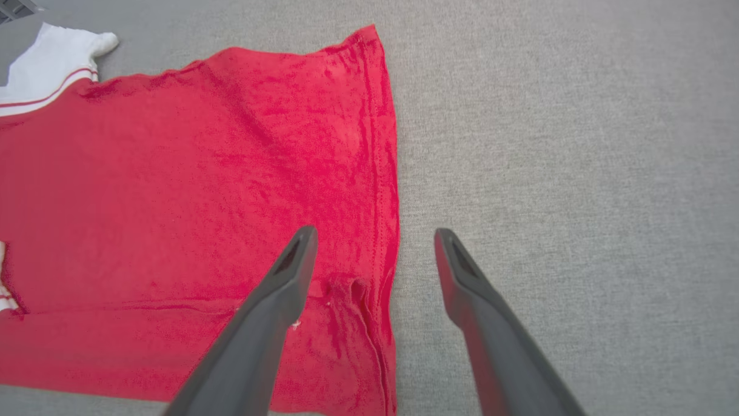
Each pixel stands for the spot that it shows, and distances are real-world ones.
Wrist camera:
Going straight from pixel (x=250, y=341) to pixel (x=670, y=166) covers 0.249 m.
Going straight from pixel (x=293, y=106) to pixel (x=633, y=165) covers 0.227 m.
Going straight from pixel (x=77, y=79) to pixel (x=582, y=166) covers 0.428 m.
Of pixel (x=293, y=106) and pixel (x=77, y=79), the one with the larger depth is pixel (x=77, y=79).
